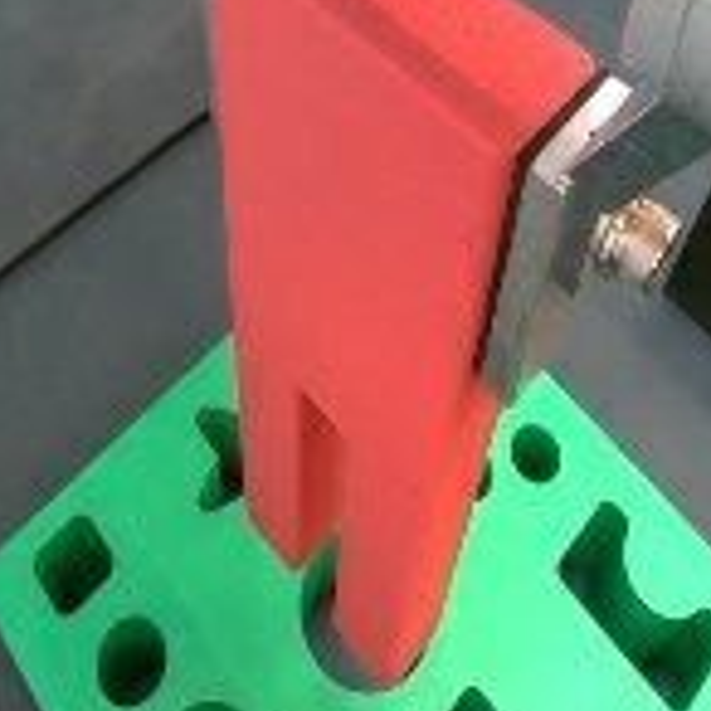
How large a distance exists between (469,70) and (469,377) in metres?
0.04

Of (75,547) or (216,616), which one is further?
(75,547)

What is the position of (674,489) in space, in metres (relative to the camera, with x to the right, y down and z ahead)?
(0.158, 0.050, 0.382)

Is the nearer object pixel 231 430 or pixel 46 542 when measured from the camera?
pixel 46 542

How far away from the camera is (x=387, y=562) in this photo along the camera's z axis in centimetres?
18.9

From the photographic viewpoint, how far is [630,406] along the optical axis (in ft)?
1.32

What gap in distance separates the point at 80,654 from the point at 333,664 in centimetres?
10.8

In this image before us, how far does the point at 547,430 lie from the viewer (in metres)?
0.33

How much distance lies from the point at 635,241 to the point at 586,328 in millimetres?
321

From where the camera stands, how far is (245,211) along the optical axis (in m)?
0.16

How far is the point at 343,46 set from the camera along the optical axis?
11.9cm

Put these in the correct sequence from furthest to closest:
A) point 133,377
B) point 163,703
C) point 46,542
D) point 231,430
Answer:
point 133,377 > point 231,430 > point 46,542 > point 163,703

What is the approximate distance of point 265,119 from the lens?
14.1cm

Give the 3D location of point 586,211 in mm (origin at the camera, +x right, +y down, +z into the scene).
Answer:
(33, -15, 109)

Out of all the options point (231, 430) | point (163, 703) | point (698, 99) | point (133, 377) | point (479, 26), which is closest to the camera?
point (698, 99)

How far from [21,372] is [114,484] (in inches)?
4.30

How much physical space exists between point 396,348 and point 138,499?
7.62 inches

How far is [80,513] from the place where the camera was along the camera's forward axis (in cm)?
30.2

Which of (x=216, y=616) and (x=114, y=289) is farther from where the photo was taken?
(x=114, y=289)

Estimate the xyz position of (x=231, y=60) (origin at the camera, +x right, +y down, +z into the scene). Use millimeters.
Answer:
(-23, -41, 141)

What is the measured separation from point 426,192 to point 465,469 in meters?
0.06

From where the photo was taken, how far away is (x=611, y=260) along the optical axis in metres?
0.12

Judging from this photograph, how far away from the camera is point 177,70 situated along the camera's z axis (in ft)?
1.48
